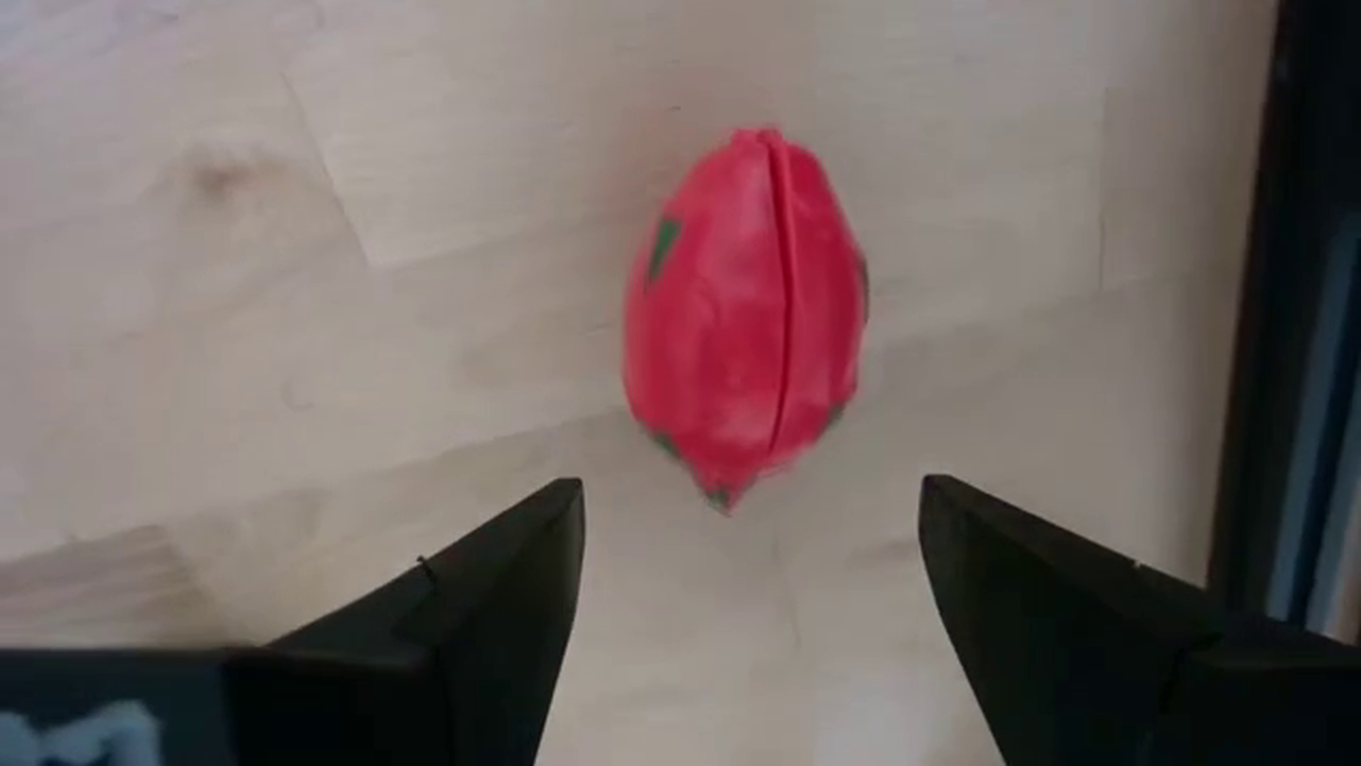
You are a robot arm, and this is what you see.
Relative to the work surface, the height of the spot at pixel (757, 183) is 0.04m.
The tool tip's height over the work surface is 0.07m.
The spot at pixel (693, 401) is 0.04m above the work surface.
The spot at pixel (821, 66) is 0.00m above the work surface.
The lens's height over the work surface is 0.16m.
